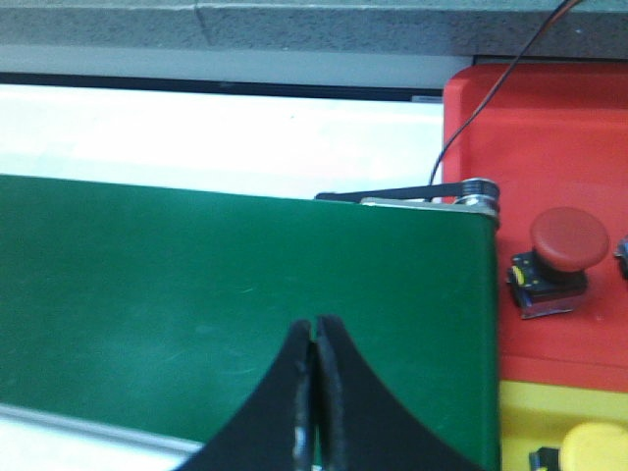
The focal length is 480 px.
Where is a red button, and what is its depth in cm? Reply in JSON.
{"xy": [568, 240], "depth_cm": 25.2}
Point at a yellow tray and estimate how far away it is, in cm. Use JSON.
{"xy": [530, 417], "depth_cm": 25.5}
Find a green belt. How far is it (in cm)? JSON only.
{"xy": [227, 295], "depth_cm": 26.8}
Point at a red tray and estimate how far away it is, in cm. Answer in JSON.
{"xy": [549, 129], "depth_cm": 39.1}
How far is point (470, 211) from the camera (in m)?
0.276
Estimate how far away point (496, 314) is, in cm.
24.8
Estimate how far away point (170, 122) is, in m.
0.456
